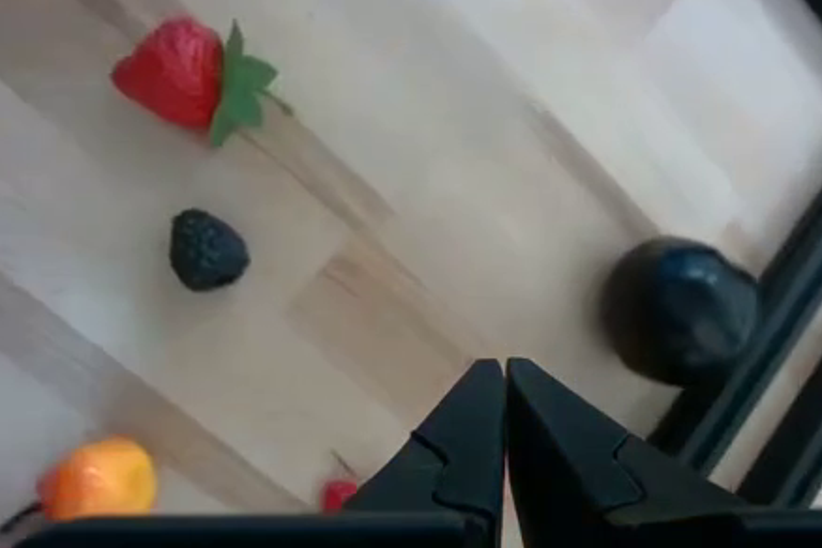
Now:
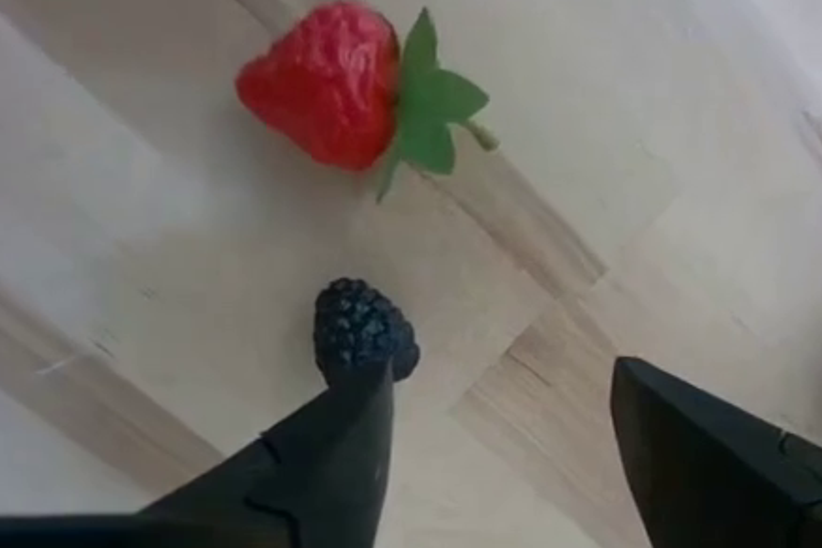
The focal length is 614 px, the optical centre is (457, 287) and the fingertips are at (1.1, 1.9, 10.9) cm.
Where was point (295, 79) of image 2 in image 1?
[149, 62]
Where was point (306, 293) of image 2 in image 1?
[164, 221]
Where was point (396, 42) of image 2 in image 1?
[221, 45]
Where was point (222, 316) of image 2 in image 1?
[99, 239]
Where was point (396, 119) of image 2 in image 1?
[222, 93]
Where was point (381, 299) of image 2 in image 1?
[220, 223]
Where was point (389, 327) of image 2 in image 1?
[226, 242]
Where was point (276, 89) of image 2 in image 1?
[137, 74]
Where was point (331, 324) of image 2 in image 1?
[181, 235]
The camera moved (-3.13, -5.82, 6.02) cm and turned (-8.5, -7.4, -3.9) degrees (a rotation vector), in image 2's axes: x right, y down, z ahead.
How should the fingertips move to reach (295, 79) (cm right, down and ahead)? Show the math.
Match in image 1: (149, 62)
Lens distortion: small
With the camera's turn undone = (149, 62) rotated by (8.5, 7.4, 3.9) degrees = (244, -51)
Parallax in y = -51 - 79 = -130 px
Pixels from centre = -51 - 287 = -338 px
Depth = (focal length * move down - pixels from centre * move ahead) / parallax = (614 * (-5.82) - (-338) * 6.02) / (-130) = (-3573.48 - (-2034.76)) / (-130) = -1538.72 / (-130) = 11.8 cm
Right of the camera = (x - centre x) * depth / focal length = (295 - 457) * 11.8 / 614 = -3.1 cm
Down from the camera = (y - centre y) * depth / focal length = (79 - 287) * 11.8 / 614 = -4.0 cm
Offset = (right, down, depth) - fingertips = (-3.1, -4.0, 11.8) - (1.1, 1.9, 10.9) = (-4.2, -5.9, 0.9) cm
Between the fingers? no
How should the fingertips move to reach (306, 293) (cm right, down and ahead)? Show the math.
Match in image 1: (164, 221)
Lens distortion: small
With the camera's turn undone = (164, 221) rotated by (8.5, 7.4, 3.9) degrees = (257, 116)
Parallax in y = 116 - 293 = -177 px
Pixels from centre = 116 - 287 = -171 px
Depth = (focal length * move down - pixels from centre * move ahead) / parallax = (614 * (-5.82) - (-171) * 6.02) / (-177) = (-3573.48 - (-1029.42)) / (-177) = -2544.06 / (-177) = 14.4 cm
Right of the camera = (x - centre x) * depth / focal length = (306 - 457) * 14.4 / 614 = -3.5 cm
Down from the camera = (y - centre y) * depth / focal length = (293 - 287) * 14.4 / 614 = 0.1 cm
Offset = (right, down, depth) - fingertips = (-3.5, 0.1, 14.4) - (1.1, 1.9, 10.9) = (-4.6, -1.8, 3.5) cm
Between the fingers? no
